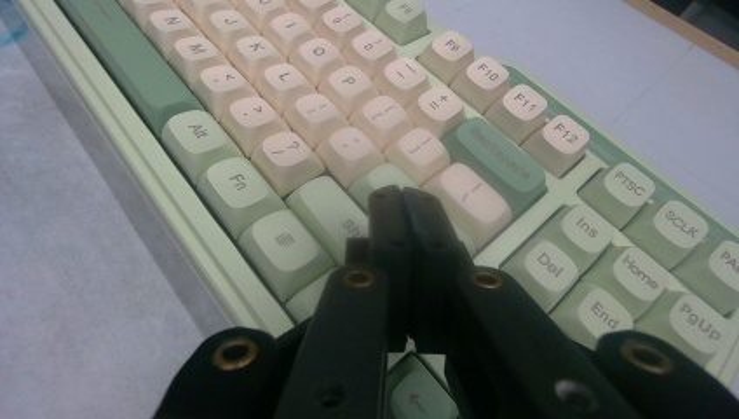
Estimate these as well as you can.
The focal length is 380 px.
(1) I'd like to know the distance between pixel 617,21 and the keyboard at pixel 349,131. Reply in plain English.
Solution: Estimated: 28 centimetres.
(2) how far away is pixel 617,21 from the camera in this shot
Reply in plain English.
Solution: Around 28 centimetres.
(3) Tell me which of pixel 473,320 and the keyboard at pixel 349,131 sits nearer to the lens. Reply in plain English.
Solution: It looks like pixel 473,320 is nearer.
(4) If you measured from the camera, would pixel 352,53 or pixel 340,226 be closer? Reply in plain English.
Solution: Pixel 340,226 is nearer the lens.
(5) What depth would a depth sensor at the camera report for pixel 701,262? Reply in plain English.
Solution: Its depth is about 12 centimetres.
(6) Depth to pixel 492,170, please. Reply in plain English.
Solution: Close to 12 centimetres.
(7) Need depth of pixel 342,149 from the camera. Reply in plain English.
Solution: It's about 12 centimetres away.
